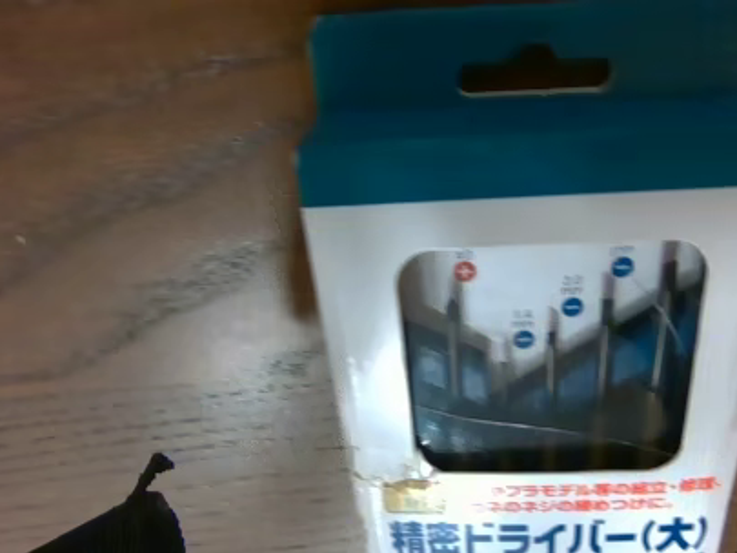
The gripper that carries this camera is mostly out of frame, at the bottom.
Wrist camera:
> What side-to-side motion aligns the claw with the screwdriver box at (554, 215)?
right by 14 millimeters
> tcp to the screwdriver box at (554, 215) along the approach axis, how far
about 15 millimeters
